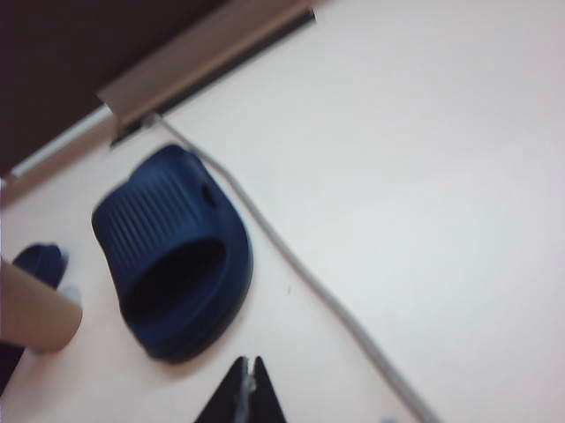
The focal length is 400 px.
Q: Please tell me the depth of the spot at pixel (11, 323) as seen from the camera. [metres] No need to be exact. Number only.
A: 0.33
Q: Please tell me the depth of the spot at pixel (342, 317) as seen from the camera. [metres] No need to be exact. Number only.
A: 0.24
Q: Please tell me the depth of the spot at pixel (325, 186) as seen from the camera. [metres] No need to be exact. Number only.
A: 0.32
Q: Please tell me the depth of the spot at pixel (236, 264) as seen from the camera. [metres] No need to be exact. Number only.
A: 0.29
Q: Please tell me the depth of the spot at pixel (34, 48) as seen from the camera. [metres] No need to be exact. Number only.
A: 0.63
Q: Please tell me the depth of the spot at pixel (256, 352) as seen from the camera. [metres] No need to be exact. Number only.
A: 0.26
